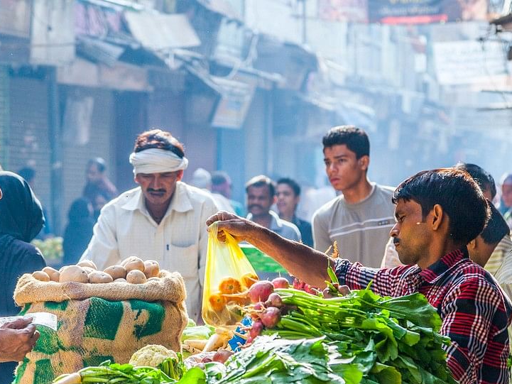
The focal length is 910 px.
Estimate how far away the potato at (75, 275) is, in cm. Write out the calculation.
Edge pixels: (58, 277), (88, 278)
Actual size: about 12.6 cm
Size in the image = sqrt((88 - 58)^2 + (278 - 277)^2) = 30 px
Distance = focal length * actual size / size in the image = 910 * 12.6 / 30 = 382.2 cm
